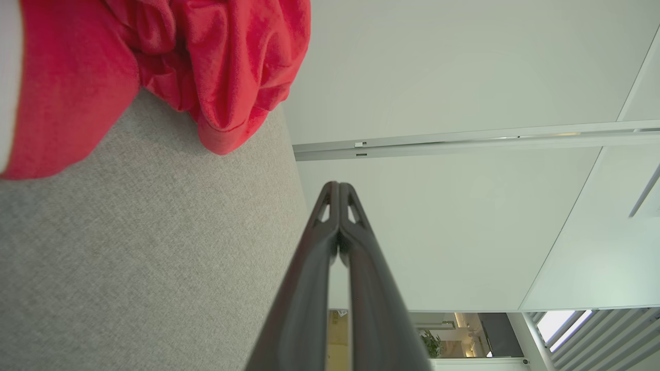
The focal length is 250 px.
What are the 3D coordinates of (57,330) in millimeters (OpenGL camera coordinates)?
(-119, -67, -101)

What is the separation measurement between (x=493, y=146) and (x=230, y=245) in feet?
2.428

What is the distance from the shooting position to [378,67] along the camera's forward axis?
623mm

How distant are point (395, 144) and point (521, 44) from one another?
1.221ft

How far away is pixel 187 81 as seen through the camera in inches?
5.16

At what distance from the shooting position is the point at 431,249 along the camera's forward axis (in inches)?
38.25

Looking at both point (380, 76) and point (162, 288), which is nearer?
point (162, 288)

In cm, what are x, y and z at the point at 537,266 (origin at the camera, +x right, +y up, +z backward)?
(80.5, -34.4, -93.6)

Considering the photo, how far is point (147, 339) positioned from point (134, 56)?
156mm

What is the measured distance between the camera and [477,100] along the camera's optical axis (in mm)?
637

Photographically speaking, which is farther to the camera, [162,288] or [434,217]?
[434,217]

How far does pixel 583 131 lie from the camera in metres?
0.628

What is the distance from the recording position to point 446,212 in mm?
860

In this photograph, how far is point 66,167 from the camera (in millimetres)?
104

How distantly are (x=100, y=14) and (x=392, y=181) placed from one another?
79.2cm

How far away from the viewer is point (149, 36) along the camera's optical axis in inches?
4.38

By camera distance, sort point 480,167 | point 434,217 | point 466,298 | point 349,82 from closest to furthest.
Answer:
point 349,82
point 480,167
point 434,217
point 466,298

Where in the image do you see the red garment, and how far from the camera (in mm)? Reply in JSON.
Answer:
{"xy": [170, 67], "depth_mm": 124}
